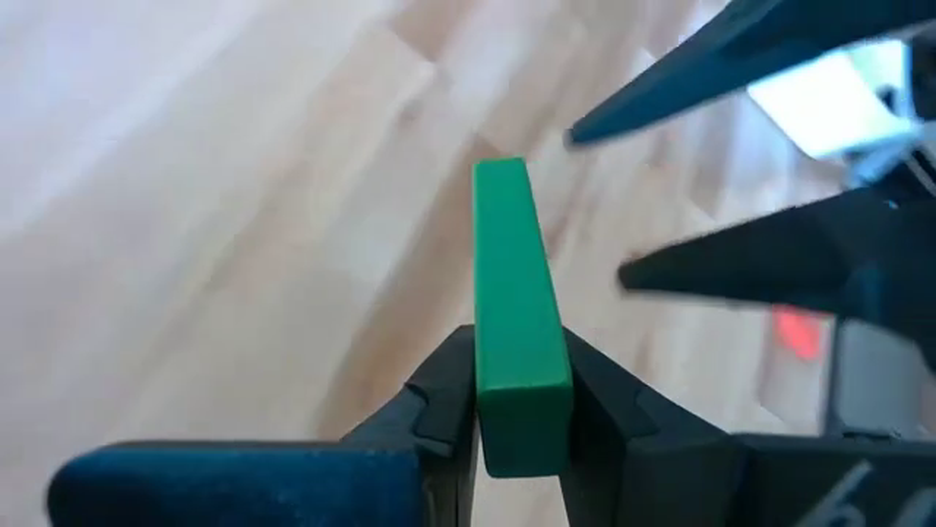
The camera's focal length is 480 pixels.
Operator: the depth at the green bar block? Report lengths in cm.
Robot: 7.7 cm
Operator: What does the green bar block measure across? Report lengths in cm.
Robot: 1.5 cm
